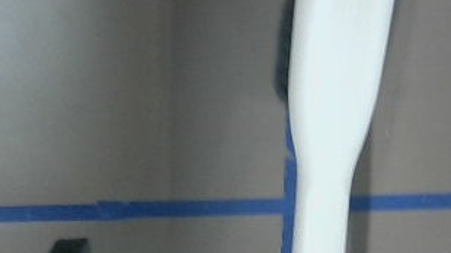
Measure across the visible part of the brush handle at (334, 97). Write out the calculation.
Physical span: about 3.7 cm
Endpoints: (289, 92), (374, 103)
Span in pixels = sqrt((374 - 289)^2 + (103 - 92)^2) = 86 px
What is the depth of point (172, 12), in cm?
32.3
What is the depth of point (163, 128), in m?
0.345
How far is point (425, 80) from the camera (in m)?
0.345
